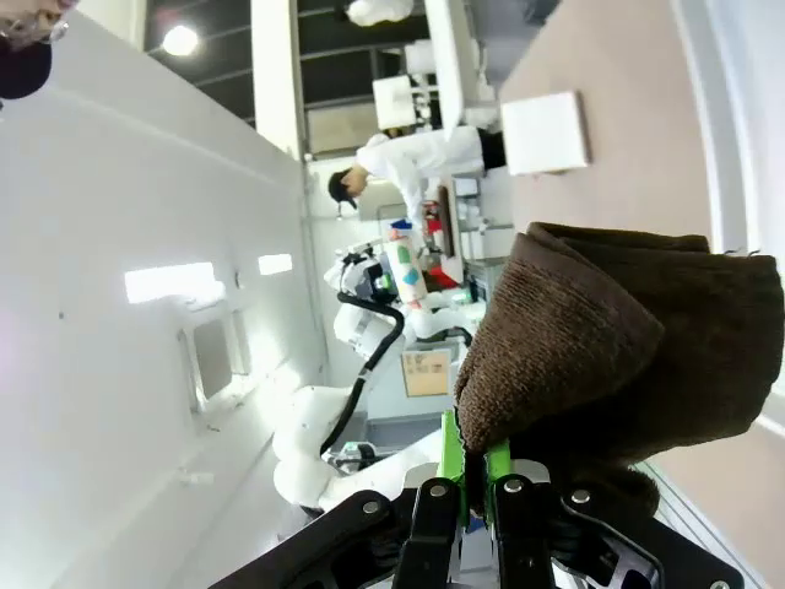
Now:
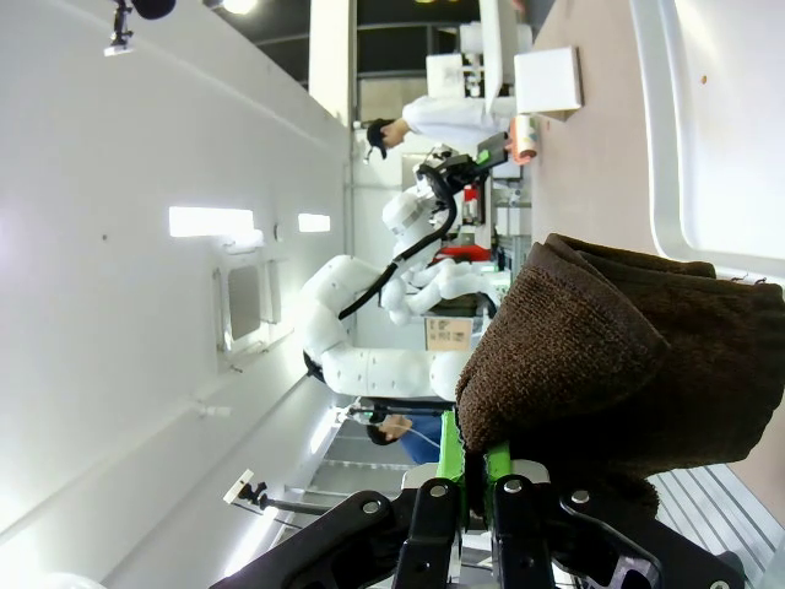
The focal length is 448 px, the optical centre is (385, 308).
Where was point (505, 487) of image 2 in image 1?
on the gripper
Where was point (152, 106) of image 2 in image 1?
[96, 166]
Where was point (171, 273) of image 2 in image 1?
[134, 341]
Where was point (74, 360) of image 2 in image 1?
[46, 449]
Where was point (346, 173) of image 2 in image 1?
[302, 208]
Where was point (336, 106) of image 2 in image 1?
[286, 141]
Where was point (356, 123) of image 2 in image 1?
[307, 155]
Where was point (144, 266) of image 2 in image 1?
[105, 339]
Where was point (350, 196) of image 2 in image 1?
[308, 231]
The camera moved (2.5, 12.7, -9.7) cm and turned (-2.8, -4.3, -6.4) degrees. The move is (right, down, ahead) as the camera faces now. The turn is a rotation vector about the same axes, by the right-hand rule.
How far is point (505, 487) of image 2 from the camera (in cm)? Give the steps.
In image 1: it moves with the camera, so can't triangulate
Depth by eye: about 9.9 cm
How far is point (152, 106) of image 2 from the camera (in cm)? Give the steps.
In image 1: (96, 166)
Lens distortion: too large to triangulate
Depth by eye: about 204.9 cm
